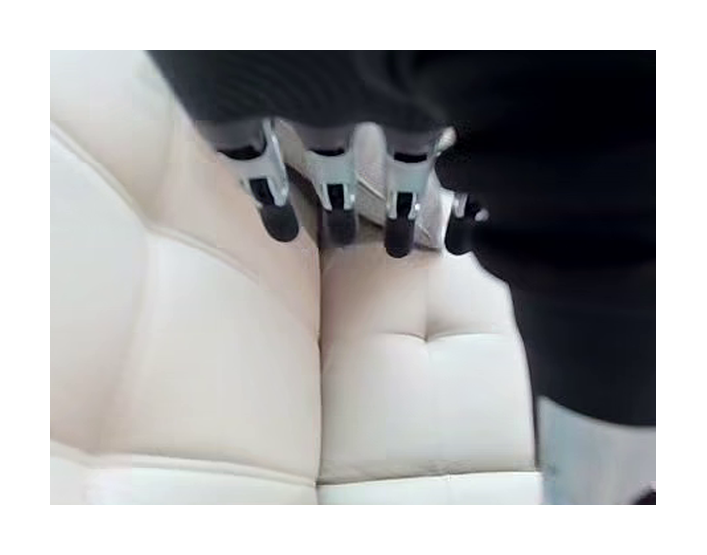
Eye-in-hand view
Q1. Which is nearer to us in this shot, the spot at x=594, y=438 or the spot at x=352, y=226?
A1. The spot at x=594, y=438.

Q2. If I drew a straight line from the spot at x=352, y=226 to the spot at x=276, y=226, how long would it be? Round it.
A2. 4cm.

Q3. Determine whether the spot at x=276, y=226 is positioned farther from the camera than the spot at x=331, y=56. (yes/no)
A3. Yes.

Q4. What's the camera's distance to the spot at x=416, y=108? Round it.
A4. 8cm.

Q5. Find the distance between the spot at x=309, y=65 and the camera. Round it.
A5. 7cm.

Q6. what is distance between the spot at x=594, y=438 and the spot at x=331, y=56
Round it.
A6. 7cm.

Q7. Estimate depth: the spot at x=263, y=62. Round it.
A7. 8cm.

